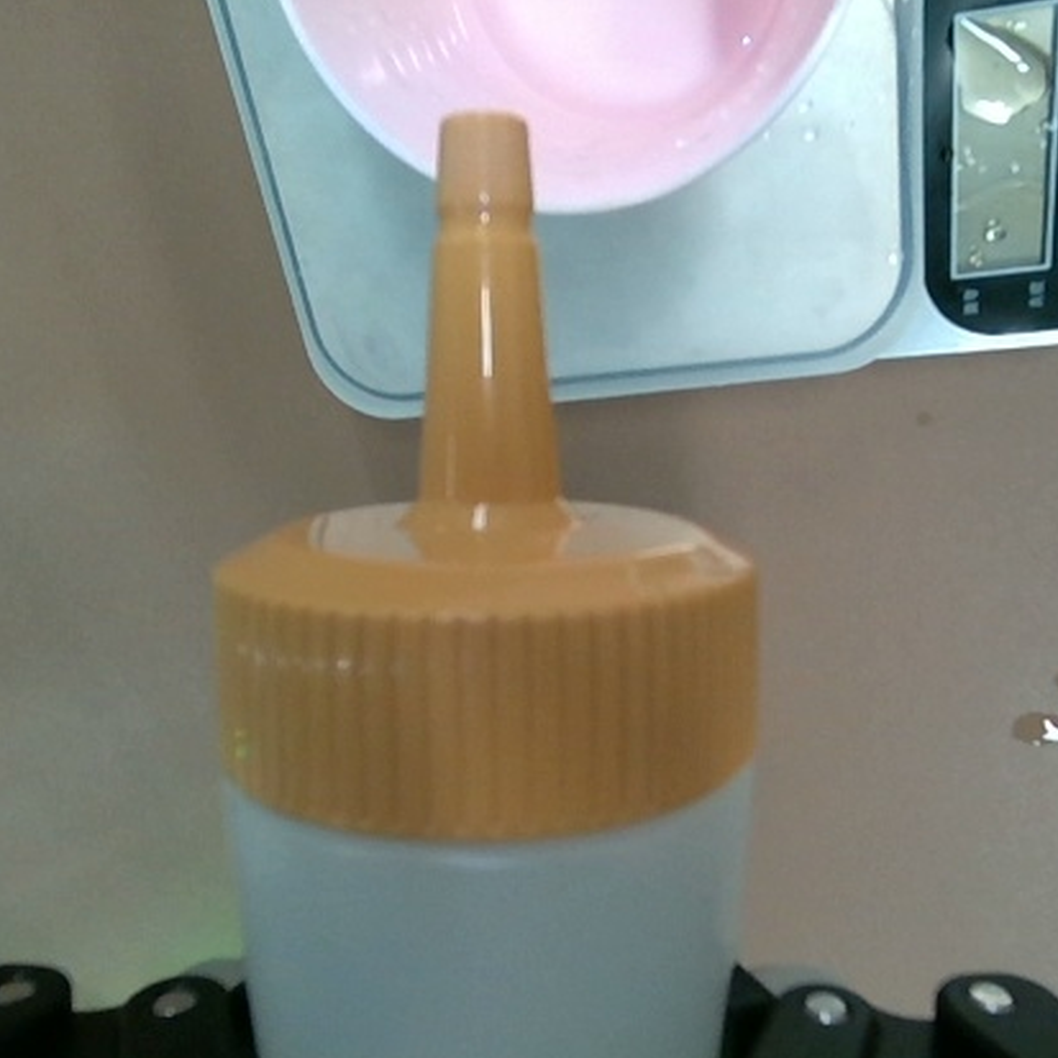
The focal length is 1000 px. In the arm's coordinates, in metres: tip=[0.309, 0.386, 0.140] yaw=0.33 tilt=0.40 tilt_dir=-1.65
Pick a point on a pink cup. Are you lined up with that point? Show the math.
Pink cup: pixel (569, 44)
Where the gripper would land: (633, 521)
Offset right in the image ≈ -0.008 m
Offset up in the image ≈ 0.127 m
Image right, in the arm's axes = (cos(yaw), sin(yaw)) = (cos(0.33), sin(0.33)) = (0.946, 0.324)
Image up, in the arm's axes = (-sin(yaw), cos(yaw)) = (-0.324, 0.946)
Move = offset right × image right + offset up × image up = -0.008 × (0.946, 0.324) + 0.127 × (-0.324, 0.946) = (-0.049, 0.118) m
Target = tip + move = (0.309, 0.386) + (-0.049, 0.118) = (0.260, 0.504) m
Length of the move = √((-0.049)² + 0.118²) = 0.128 m
Lined up (within 0.02 m)? 0.128 ≥ 0.02, so no
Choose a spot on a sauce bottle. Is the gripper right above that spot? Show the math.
Sauce bottle: pixel (488, 800)
Where the gripper would land: (633, 521)
Offset right in the image ≈ 0.010 m, ignoring height (the point only appears left of the landing spot because of the viewpoint)
Offset up in the image ≈ 0.069 m, ignoring height (the point only appears below the landing spot because of the viewpoint)
Image right, in the arm's axes = (cos(yaw), sin(yaw)) = (cos(0.33), sin(0.33)) = (0.946, 0.324)
Image up, in the arm's axes = (-sin(yaw), cos(yaw)) = (-0.324, 0.946)
Move = offset right × image right + offset up × image up = 0.010 × (0.946, 0.324) + 0.069 × (-0.324, 0.946) = (-0.013, 0.069) m
Target = tip + move = (0.309, 0.386) + (-0.013, 0.069) = (0.296, 0.455) m
Length of the move = √((-0.013)² + 0.069²) = 0.070 m
Lined up (within 0.02 m)? 0.070 ≥ 0.02, so no
